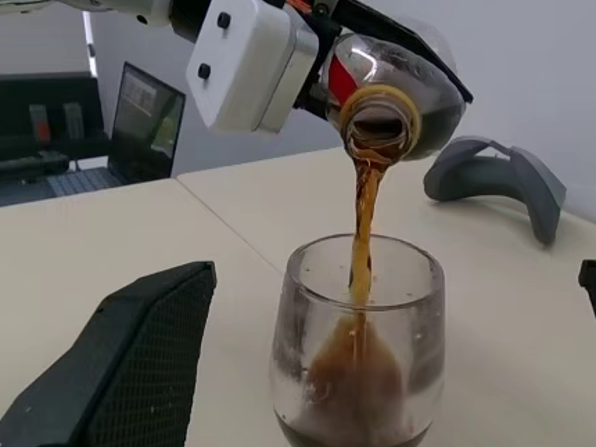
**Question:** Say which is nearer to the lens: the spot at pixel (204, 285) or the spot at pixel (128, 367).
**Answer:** spot at pixel (128, 367)

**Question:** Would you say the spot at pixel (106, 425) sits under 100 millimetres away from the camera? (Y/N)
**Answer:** Y

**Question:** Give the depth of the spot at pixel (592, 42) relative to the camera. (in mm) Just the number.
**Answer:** 602

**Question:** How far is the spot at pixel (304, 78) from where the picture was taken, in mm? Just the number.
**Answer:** 189

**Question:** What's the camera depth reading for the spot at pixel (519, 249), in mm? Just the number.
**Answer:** 564

